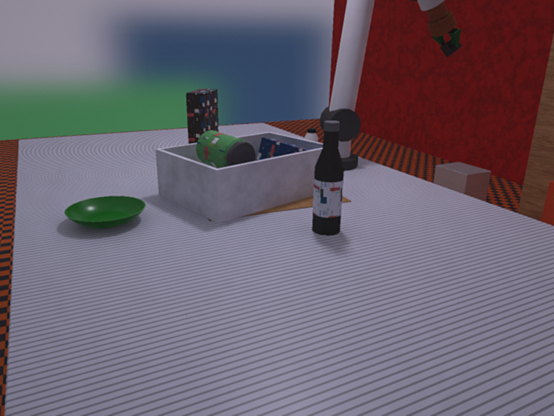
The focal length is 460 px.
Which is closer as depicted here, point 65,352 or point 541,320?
point 65,352

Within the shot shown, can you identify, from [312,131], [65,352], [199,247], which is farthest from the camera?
[312,131]

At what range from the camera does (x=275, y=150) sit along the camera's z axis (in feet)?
4.147

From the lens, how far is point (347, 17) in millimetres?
1348

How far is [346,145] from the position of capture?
1.456 m

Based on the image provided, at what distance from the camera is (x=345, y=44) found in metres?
1.362

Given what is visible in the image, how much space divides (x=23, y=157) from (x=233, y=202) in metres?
0.933

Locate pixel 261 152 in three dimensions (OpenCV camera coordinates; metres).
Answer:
(-0.044, -0.157, 1.305)

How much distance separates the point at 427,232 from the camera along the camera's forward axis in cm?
98.6

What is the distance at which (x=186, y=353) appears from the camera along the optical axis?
0.592 metres

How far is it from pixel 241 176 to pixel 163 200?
0.833ft

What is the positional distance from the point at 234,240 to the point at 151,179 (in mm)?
512

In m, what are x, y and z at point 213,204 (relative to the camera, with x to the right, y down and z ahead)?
(-0.138, -0.008, 1.009)

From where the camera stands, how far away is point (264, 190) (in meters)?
1.080

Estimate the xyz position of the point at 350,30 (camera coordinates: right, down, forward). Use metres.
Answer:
(0.215, -0.517, 1.345)

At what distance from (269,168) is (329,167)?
7.82 inches

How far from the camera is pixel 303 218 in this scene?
41.62 inches

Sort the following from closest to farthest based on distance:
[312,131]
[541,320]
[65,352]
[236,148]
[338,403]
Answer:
[338,403], [65,352], [541,320], [236,148], [312,131]

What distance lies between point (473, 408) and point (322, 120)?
3.574ft

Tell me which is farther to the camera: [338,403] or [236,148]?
[236,148]

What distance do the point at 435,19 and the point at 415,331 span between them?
108.6 cm

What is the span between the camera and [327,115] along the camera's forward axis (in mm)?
1442
